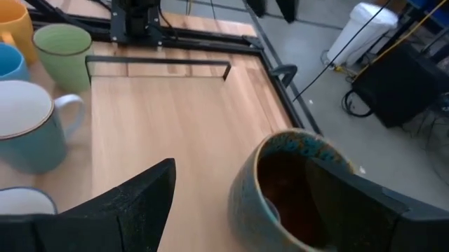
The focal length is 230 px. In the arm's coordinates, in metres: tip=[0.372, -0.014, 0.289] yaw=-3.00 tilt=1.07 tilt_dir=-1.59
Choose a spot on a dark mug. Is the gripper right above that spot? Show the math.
Dark mug: at (295, 189)
Where the gripper would land: (190, 242)
Gap right in the image ≈ 0.096 m
Gap up in the image ≈ 0.045 m
Image right, in the arm's axes = (cos(yaw), sin(yaw)) = (cos(-3.00), sin(-3.00)) = (-0.990, -0.141)
Image up, in the arm's axes = (-sin(yaw), cos(yaw)) = (0.141, -0.990)
Move = gap right · image right + gap up · image up = 0.096 · (-0.990, -0.141) + 0.045 · (0.141, -0.990) = (-0.089, -0.058) m
New position = tip + move = (0.372, -0.014) + (-0.089, -0.058) = (0.283, -0.072) m
Distance to move = √((-0.089)² + (-0.058)²) = 0.106 m
Lined up (within 0.02 m)? 0.106 ≥ 0.02, so no
